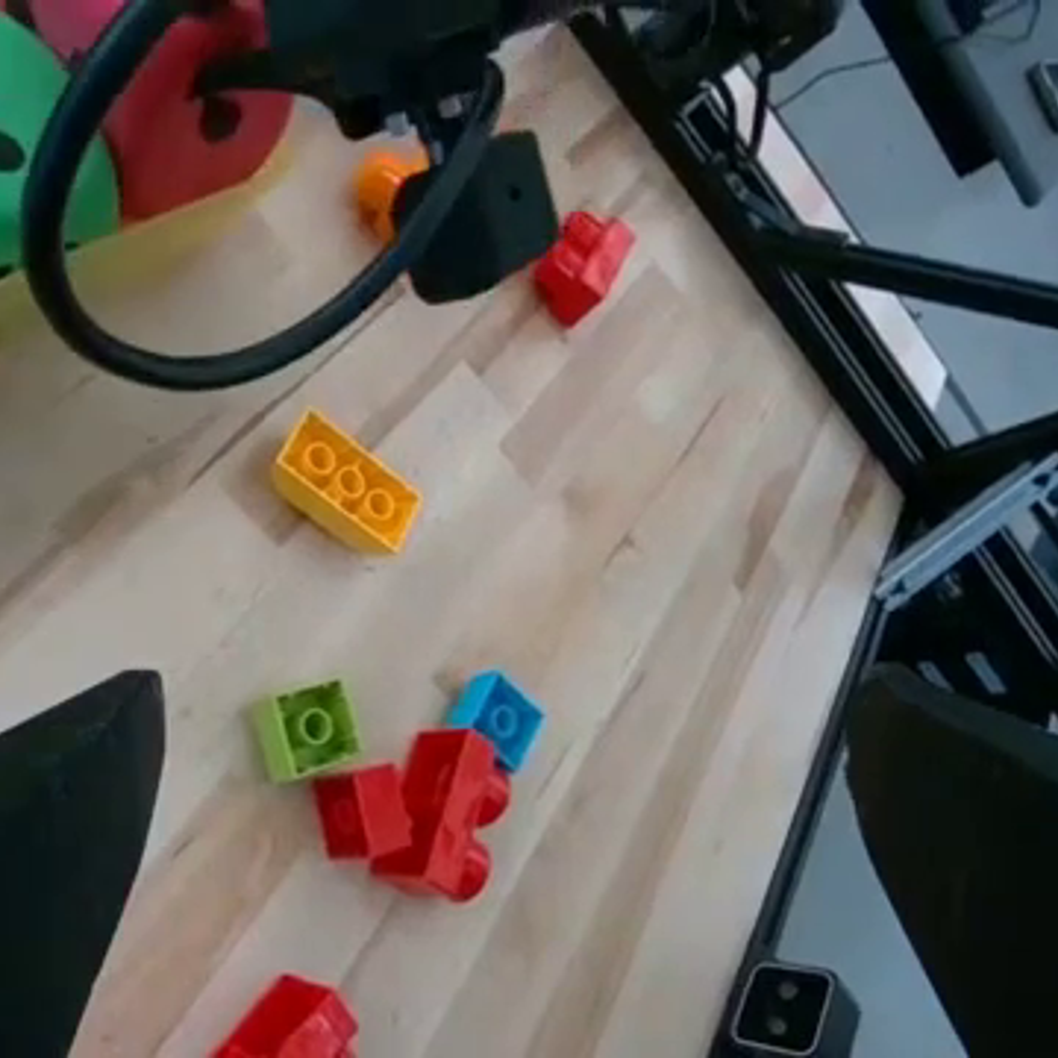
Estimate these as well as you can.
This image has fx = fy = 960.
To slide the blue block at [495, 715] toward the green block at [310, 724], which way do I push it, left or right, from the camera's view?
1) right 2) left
2) left

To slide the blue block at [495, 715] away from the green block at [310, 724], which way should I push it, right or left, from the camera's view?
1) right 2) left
1) right

